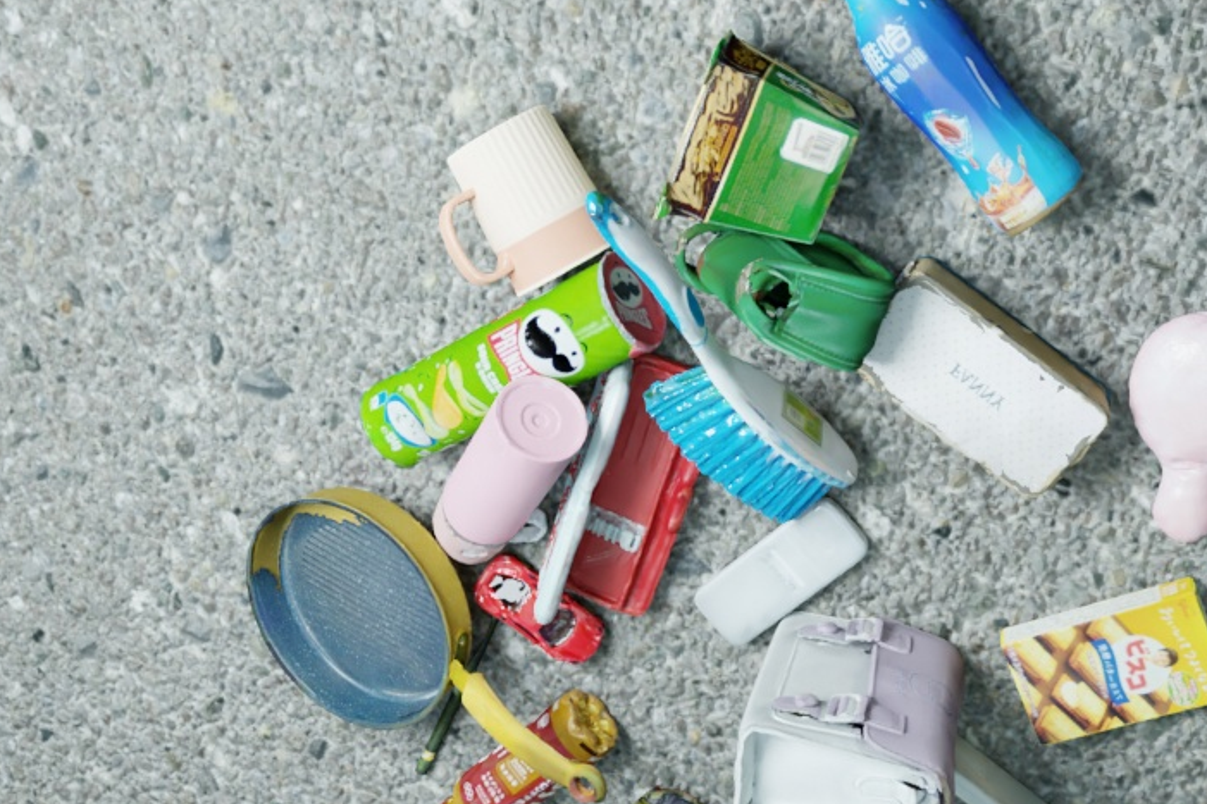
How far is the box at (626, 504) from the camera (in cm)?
113.8
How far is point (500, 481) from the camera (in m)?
1.095
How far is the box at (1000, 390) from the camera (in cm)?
106.6
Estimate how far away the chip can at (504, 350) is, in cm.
112.0
